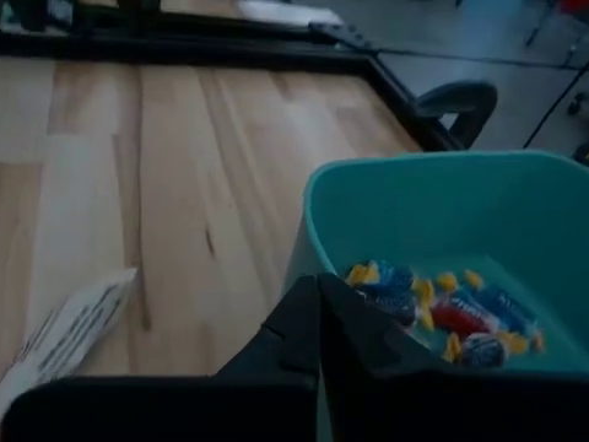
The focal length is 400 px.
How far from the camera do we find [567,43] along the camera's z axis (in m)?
3.709

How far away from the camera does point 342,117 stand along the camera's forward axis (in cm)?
36.3

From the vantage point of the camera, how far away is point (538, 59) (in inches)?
133.22

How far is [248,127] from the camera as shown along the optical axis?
317 mm

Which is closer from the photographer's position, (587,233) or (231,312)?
(231,312)

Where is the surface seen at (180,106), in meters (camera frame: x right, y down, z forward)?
(-0.091, -0.091, 0.315)

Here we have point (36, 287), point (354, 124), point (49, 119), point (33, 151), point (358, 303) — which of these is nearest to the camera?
point (358, 303)

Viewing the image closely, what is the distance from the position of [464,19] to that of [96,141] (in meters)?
4.243

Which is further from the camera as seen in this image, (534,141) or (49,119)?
(534,141)

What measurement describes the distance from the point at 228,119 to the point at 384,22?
3.305 m

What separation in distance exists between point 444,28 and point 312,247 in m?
3.855

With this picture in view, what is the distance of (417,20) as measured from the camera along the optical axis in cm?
341.2

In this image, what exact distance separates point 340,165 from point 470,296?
0.396 feet

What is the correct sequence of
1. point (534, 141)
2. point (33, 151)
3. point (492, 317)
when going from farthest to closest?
1. point (534, 141)
2. point (33, 151)
3. point (492, 317)

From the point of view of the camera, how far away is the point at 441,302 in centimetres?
22.4

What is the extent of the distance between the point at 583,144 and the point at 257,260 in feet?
9.308

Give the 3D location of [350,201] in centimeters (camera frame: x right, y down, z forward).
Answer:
(2.6, -0.9, 19.0)

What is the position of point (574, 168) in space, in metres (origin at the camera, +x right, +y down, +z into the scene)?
(0.154, -0.029, 0.228)

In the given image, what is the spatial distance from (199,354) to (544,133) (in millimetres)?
2758

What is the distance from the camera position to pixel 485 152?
21.4 centimetres

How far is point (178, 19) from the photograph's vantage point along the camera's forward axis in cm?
37.9

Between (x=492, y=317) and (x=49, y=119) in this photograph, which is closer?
(x=492, y=317)

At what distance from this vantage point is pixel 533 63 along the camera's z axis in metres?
3.309
